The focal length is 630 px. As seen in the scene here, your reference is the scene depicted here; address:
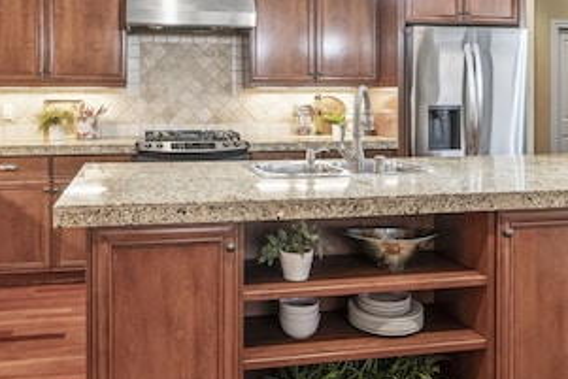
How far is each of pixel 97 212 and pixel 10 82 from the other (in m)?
2.88

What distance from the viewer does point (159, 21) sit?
418 centimetres

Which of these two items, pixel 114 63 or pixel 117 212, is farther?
pixel 114 63

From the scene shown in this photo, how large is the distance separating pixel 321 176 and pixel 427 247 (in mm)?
500

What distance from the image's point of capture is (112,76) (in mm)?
4397

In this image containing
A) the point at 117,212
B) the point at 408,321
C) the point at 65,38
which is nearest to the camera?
the point at 117,212

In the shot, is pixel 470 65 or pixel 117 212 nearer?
pixel 117 212

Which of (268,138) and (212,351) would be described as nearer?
(212,351)

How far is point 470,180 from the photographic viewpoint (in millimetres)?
2412

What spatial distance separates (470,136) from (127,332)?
3243 mm

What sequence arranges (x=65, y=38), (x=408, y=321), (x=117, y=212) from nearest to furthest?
(x=117, y=212)
(x=408, y=321)
(x=65, y=38)

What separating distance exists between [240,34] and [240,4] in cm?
44

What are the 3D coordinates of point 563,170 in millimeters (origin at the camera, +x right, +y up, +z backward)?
(1137, 88, -2695)

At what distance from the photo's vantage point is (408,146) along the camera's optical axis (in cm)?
456

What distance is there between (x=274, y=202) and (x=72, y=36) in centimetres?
297

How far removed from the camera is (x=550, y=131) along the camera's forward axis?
6.95m

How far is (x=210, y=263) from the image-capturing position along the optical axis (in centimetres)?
200

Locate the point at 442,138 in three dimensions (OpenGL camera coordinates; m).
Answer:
(1.11, 0.37, -4.54)

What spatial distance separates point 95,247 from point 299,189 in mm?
684

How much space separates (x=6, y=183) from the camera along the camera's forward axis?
13.0ft

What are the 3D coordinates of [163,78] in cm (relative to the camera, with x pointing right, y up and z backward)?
(-93, 86, -476)

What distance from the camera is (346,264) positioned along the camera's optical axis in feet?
7.73

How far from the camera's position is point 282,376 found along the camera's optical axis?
2.35 meters
